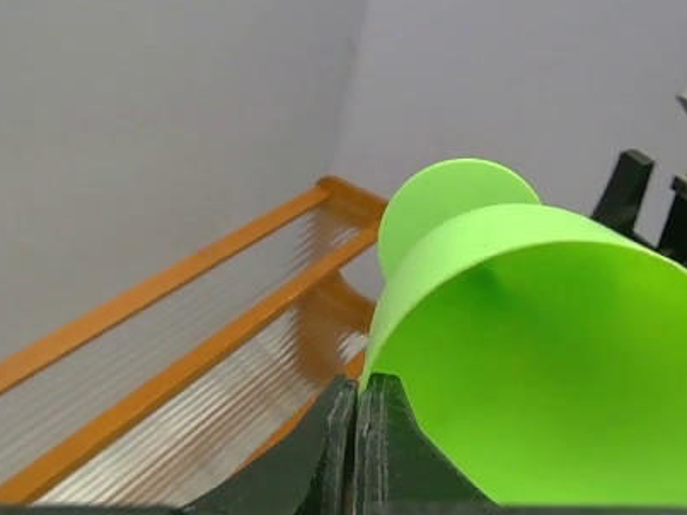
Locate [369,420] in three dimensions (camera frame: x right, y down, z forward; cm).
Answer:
(0.4, 2.7, 11.0)

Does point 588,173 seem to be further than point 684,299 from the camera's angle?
Yes

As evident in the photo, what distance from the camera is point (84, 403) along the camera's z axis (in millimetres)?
543

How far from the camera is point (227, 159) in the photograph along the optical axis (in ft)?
2.588

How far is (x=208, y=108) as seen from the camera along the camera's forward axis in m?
0.727

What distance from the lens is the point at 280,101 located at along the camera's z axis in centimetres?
82.4

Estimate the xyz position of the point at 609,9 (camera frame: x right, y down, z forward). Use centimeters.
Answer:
(28.6, -26.6, 71.4)

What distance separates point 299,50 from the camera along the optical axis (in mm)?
808

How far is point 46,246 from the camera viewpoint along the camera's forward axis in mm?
632

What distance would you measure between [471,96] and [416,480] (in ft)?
2.635

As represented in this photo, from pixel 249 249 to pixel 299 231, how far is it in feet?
0.213

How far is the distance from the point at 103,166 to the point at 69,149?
0.043m

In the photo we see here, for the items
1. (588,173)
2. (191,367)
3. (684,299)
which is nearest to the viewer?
(684,299)

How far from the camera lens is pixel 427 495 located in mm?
78

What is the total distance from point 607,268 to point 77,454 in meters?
0.375

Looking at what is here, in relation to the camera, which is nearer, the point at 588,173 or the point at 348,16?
the point at 588,173

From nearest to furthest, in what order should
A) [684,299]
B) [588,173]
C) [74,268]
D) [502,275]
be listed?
[684,299], [502,275], [74,268], [588,173]

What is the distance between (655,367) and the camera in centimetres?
15.7

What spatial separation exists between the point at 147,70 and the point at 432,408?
540mm

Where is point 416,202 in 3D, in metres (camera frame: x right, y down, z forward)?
(0.032, -0.023, 0.287)

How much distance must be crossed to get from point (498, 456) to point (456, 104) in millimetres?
731

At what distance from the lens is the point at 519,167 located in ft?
2.749
